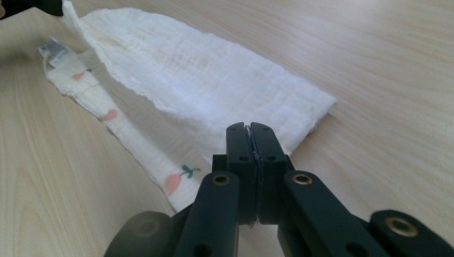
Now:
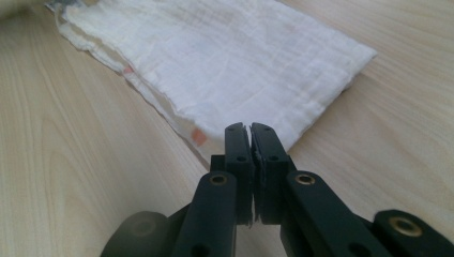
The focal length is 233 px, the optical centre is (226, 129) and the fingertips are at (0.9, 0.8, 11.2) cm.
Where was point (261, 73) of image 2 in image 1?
[233, 117]
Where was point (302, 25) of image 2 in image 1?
[271, 72]
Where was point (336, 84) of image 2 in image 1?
[301, 129]
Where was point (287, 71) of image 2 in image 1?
[257, 116]
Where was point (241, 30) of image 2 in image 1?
[214, 76]
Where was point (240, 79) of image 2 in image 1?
[213, 121]
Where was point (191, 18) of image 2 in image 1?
[169, 61]
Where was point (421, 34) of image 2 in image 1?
[377, 79]
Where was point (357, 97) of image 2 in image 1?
[318, 144]
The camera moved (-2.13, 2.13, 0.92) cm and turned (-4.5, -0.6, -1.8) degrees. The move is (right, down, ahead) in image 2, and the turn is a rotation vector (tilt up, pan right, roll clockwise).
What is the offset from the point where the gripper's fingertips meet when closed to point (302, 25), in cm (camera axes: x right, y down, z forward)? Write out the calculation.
Same point in image 1: (271, 72)
Lens distortion: small
With the camera's turn undone = (271, 72) rotated by (4.5, 0.6, 1.8) degrees = (277, 54)
Shift in y = 54 - 25 = 29 px
Pixels from centre = 54 - 129 = -75 px
Depth = (focal length * move down - pixels from centre * move ahead) / shift = (233 * 2.13 - (-75) * 0.92) / 29 = (496.29 - (-69)) / 29 = 565.29 / 29 = 19.5 cm
Right of the camera = (x - centre x) * depth / focal length = (302 - 226) * 19.5 / 233 = 6.4 cm
Down from the camera = (y - centre y) * depth / focal length = (25 - 129) * 19.5 / 233 = -8.7 cm
Offset = (right, down, depth) - fingertips = (6.4, -8.7, 19.5) - (0.9, 0.8, 11.2) = (5.5, -9.5, 8.3) cm
Between the fingers? no
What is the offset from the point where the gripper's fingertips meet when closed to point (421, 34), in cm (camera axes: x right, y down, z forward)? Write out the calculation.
Same point in image 1: (377, 79)
Lens distortion: small
With the camera's turn undone = (377, 79) rotated by (4.5, 0.6, 1.8) degrees = (385, 64)
Shift in x = 385 - 421 = -36 px
Pixels from centre = 385 - 226 = 159 px
Depth = (focal length * move right - pixels from centre * move ahead) / shift = (233 * (-2.13) - 159 * 0.92) / (-36) = (-496.29 - 146.28) / (-36) = -642.57 / (-36) = 17.8 cm
Right of the camera ~ 15.1 cm
Down from the camera ~ -7.3 cm
Offset = (right, down, depth) - fingertips = (15.1, -7.3, 17.8) - (0.9, 0.8, 11.2) = (14.2, -8.1, 6.6) cm
Between the fingers? no
